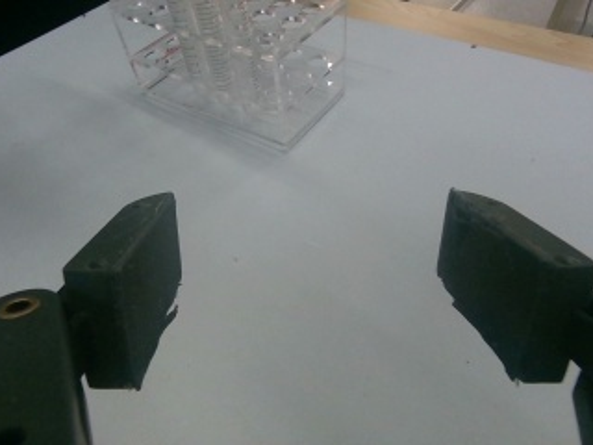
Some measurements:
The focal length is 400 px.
The scene depth at the spot at <63, 49> is four hundred three millimetres.
Measured point to point, the spot at <112, 141> and the spot at <49, 56> are one hundred seventy-eight millimetres apart.
The camera's distance to the spot at <191, 26> comes out to two hundred sixty millimetres.
The depth of the spot at <112, 141> is three hundred two millimetres.
